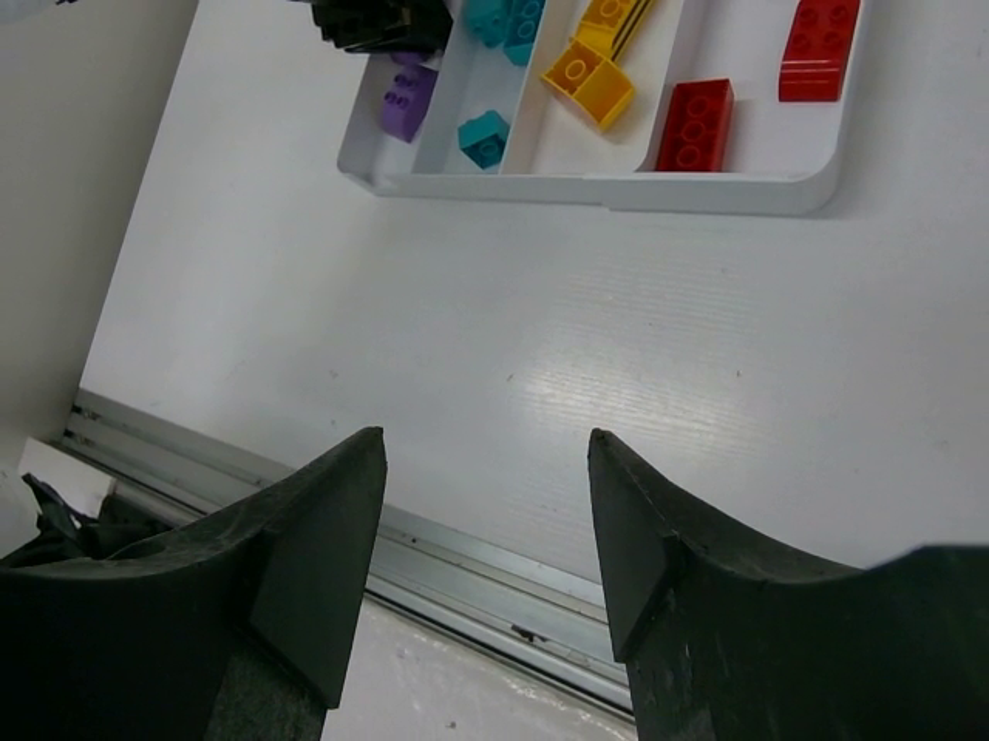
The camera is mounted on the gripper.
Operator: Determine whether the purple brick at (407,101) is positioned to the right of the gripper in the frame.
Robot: no
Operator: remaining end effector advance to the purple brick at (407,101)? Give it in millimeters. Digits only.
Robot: 389
